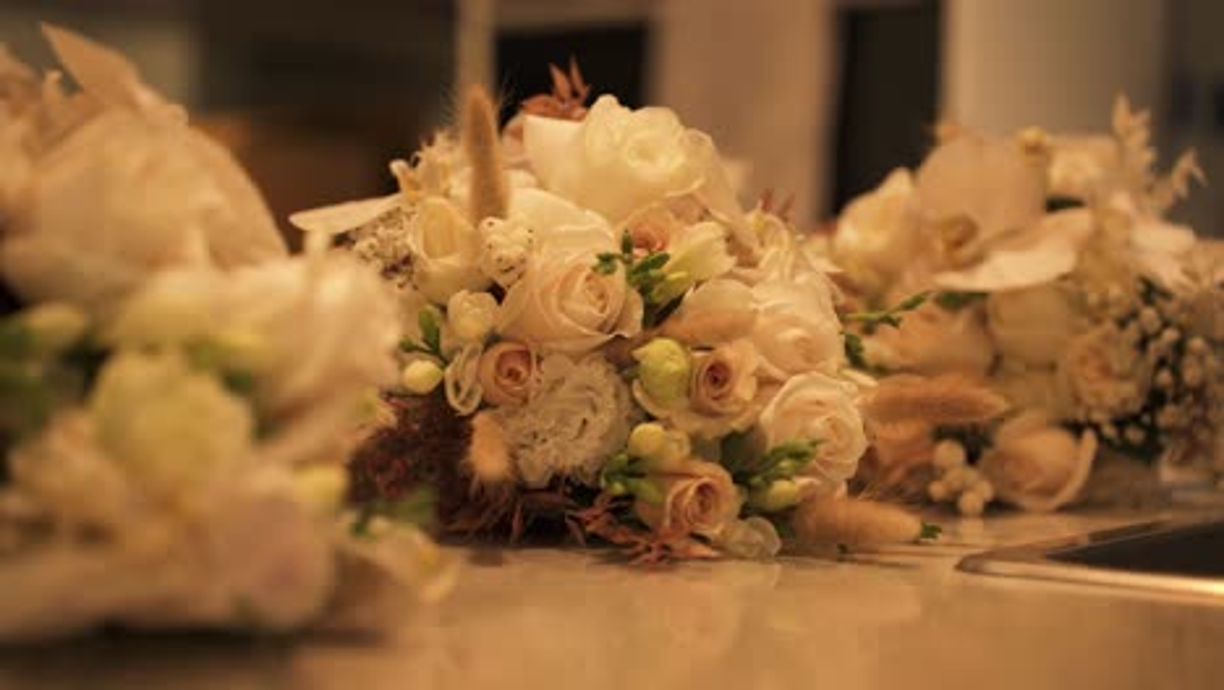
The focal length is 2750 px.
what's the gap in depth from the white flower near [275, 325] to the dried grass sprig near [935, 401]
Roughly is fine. 0.34 m
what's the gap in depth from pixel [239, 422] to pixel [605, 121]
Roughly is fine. 0.33 m
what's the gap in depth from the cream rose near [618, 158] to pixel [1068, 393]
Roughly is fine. 0.30 m
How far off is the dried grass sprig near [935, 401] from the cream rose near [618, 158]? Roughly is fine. 0.18 m
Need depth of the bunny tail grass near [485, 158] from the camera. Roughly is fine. 1.10 m
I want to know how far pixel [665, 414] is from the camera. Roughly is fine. 1.13 m
